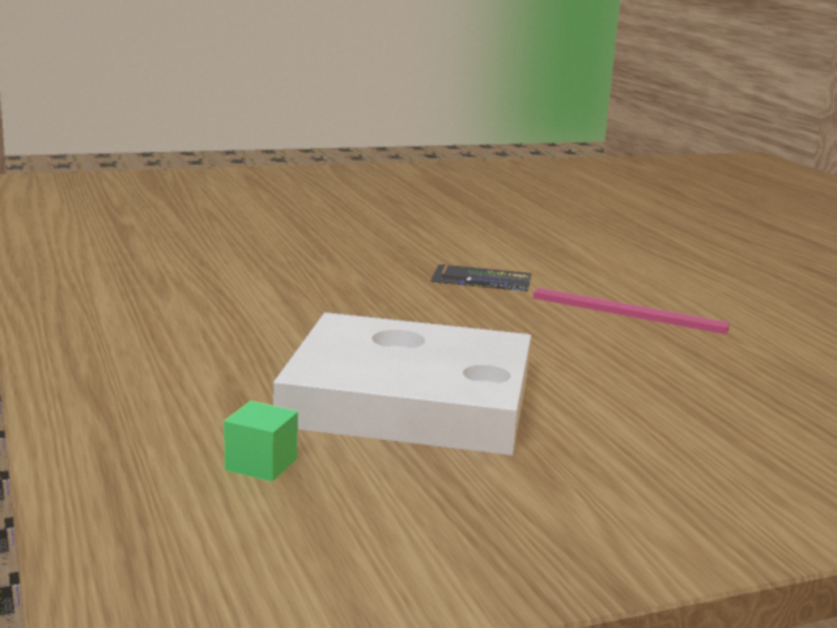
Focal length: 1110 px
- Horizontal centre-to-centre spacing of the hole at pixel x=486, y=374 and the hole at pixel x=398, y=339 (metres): 0.078 meters
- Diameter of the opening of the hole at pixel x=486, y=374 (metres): 0.031 meters
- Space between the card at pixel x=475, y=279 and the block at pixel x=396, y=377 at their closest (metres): 0.185 meters
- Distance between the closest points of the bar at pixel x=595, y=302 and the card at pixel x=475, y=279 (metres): 0.010 meters
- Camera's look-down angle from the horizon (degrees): 20 degrees
